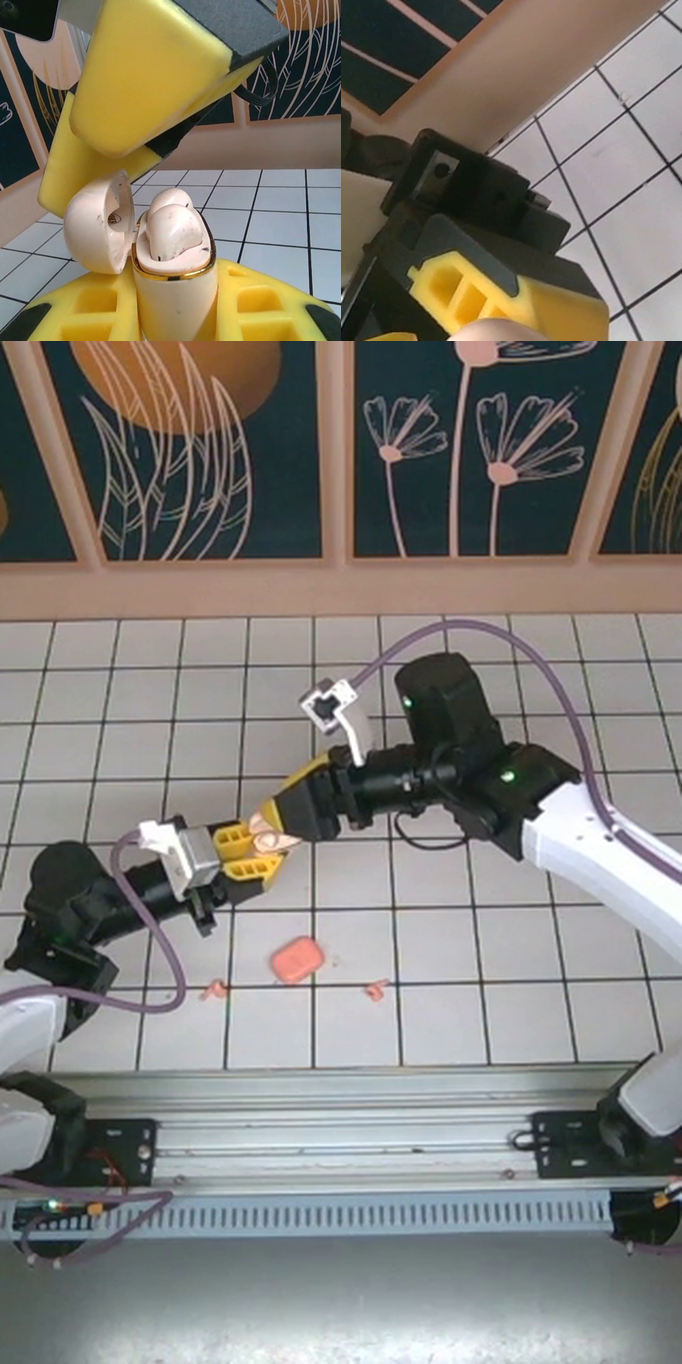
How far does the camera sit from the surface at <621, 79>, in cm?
roughly 56.5 cm
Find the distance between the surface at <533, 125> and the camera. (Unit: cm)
roughly 63.3 cm
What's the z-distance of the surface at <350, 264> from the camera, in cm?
roughly 17.6 cm
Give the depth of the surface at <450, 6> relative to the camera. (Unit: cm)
roughly 61.2 cm
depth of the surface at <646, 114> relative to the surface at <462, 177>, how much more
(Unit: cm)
roughly 33.3 cm
